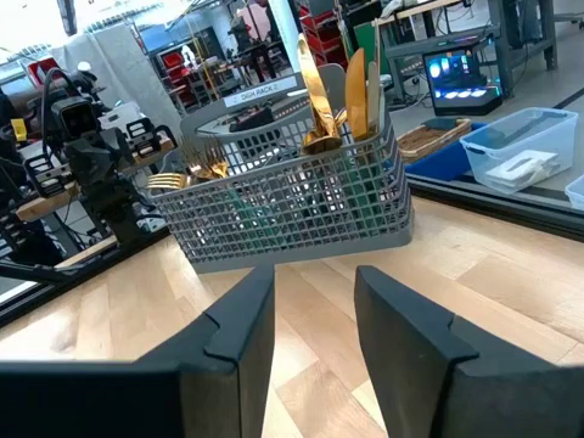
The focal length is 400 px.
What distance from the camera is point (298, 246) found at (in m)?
0.481

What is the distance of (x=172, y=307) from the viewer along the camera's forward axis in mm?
515

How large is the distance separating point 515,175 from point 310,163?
6.816 ft

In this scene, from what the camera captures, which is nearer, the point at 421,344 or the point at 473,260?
the point at 421,344

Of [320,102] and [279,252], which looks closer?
[320,102]

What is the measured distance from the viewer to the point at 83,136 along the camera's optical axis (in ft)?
1.778

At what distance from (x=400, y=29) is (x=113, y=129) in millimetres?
4813

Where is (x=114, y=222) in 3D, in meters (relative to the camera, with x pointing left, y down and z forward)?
(0.327, 0.005, 0.716)

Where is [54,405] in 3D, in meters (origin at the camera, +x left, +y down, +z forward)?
(0.021, 0.016, 0.033)

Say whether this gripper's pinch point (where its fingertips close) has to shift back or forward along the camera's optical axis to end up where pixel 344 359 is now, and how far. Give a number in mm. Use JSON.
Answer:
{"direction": "forward", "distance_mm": 223}

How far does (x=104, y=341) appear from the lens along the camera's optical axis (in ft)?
1.651

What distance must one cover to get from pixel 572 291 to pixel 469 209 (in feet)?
0.529

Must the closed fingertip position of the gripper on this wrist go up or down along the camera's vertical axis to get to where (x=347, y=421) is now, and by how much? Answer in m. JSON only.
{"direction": "down", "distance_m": 0.127}

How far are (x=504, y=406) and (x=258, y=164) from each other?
49.4 cm

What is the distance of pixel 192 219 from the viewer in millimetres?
505

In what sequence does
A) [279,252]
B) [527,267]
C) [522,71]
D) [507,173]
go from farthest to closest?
[522,71] → [507,173] → [279,252] → [527,267]

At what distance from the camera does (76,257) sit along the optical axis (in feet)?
2.664

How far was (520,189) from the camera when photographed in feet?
7.012

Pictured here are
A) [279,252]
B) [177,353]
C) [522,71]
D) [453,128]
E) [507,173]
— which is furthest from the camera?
[522,71]

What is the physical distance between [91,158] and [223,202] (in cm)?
20.5

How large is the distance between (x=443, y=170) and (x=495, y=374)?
8.329 ft

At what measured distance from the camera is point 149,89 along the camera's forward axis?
7.207 ft

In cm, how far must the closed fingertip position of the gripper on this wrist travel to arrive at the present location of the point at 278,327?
30.3

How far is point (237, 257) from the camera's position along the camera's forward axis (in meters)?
0.521

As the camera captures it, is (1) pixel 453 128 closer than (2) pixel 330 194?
No

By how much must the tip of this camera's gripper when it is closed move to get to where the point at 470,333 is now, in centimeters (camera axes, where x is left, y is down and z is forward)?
(-2.3, 0.1, -4.2)

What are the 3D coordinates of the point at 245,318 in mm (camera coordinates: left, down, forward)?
(9, 18, 72)
